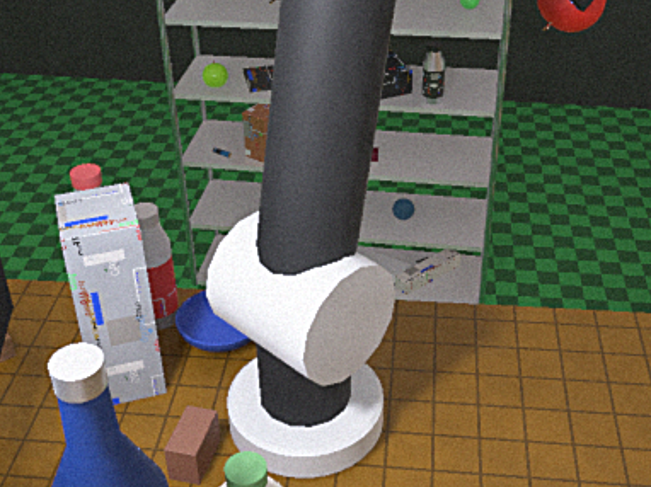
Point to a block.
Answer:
(193, 445)

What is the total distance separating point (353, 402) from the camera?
857mm

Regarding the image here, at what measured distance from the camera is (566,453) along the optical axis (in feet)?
2.786

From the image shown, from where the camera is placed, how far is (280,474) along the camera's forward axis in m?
0.830

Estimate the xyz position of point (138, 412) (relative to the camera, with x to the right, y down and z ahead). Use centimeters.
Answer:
(-17.9, 16.3, 90.0)

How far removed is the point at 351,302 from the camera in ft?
2.468

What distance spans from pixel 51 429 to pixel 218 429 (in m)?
0.163

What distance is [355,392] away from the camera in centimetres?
86.8

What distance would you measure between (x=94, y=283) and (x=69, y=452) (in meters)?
0.296

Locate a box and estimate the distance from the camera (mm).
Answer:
(111, 286), 831 mm

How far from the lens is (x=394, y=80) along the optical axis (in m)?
2.116

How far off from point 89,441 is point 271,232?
0.845 feet

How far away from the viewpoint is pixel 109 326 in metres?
0.854

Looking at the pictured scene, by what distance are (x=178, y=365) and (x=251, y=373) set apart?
0.101m

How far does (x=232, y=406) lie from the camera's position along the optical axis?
2.811ft

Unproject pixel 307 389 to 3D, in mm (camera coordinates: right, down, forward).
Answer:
(-15, 125, 807)
